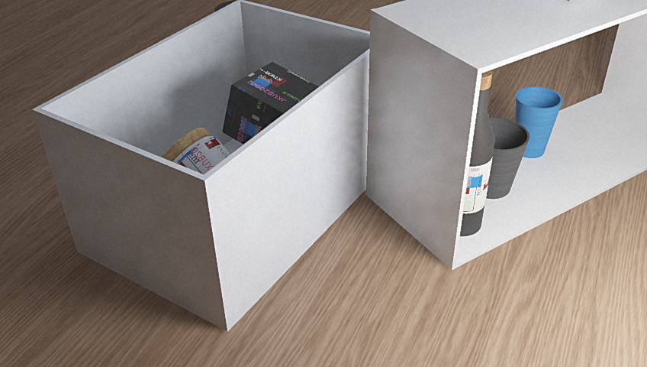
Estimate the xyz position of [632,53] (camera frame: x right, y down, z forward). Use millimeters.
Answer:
(515, -215, 1138)

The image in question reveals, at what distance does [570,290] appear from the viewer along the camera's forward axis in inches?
33.18

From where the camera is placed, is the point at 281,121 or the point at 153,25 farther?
the point at 153,25

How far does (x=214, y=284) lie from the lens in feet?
2.496

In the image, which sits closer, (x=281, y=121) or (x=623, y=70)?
(x=281, y=121)

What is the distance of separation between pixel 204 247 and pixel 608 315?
480mm

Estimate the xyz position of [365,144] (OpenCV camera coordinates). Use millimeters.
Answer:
(58, -55, 961)

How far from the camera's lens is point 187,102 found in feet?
3.278

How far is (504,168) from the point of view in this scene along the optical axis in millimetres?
940

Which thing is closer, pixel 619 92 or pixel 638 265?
pixel 638 265

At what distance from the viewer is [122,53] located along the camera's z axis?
1393mm

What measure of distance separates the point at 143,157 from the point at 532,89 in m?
0.621

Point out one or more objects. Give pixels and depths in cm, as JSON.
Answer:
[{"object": "cup", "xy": [537, 117], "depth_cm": 100.7}]

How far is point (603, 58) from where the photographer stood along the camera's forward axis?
1.336 m

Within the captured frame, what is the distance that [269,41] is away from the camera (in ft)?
3.406

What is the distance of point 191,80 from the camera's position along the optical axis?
3.252 feet

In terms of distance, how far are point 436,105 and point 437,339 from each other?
26.8 cm

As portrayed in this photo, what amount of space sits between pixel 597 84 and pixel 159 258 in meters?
0.872
